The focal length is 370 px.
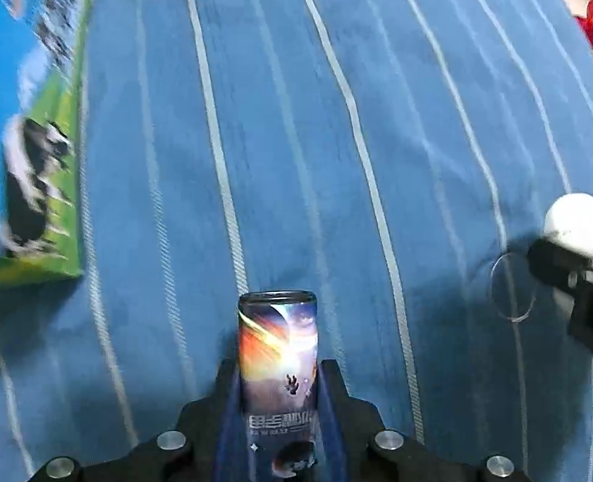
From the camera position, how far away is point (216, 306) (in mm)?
141

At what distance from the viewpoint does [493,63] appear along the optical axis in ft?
0.59

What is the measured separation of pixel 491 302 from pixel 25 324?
21.3cm

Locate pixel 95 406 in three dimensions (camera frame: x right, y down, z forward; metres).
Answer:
(-0.084, 0.068, 0.126)

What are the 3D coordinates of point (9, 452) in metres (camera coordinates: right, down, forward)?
(-0.136, 0.097, 0.114)

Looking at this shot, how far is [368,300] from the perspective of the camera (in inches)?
5.83

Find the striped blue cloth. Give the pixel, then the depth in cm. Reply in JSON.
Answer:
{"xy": [333, 103], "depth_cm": 16.1}

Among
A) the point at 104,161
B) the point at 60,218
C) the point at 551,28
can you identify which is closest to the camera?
the point at 60,218

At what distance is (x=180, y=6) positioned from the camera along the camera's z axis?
163 millimetres

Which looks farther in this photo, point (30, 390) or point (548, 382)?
point (548, 382)

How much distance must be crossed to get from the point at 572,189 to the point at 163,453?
0.23 metres

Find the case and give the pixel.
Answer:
(578,224)

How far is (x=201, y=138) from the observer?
151 millimetres

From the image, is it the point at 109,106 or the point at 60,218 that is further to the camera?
the point at 109,106

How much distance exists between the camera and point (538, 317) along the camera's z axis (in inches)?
6.23

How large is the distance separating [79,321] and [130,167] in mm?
68

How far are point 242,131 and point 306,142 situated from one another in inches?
1.09

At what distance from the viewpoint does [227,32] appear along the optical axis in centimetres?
16.3

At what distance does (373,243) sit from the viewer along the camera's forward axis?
5.99 inches

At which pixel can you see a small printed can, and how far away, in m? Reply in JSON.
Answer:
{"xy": [278, 394], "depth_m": 0.102}
